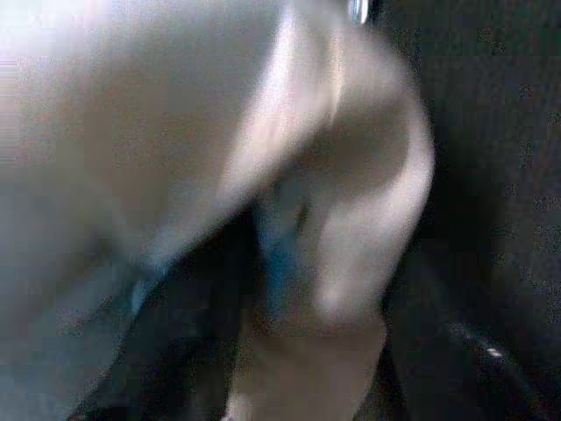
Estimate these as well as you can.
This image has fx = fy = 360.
Query: is the pillow at pixel (x=289, y=203) nearer to camera compared to pixel (x=273, y=387)
Result: Yep.
Query: In the actual world, the pillow at pixel (x=289, y=203) is how far from pixel (x=273, y=387)?
Result: 5.5 cm.
Query: How much distance separates the camera from pixel (x=352, y=190)?
Result: 6.8 cm.
Query: For this image, determine the depth of pixel (x=387, y=103).
Result: 6.8 cm.
Query: distance camera pixel (x=413, y=124)
Result: 7.1 cm.
Query: Next, the distance between pixel (x=387, y=103) and pixel (x=413, y=124).
Result: 0.8 cm.
Query: Range to pixel (x=432, y=301)?
Result: 6.4 cm.
Query: Can you tell how far pixel (x=401, y=117) is from the camera?
Result: 7.0 cm.
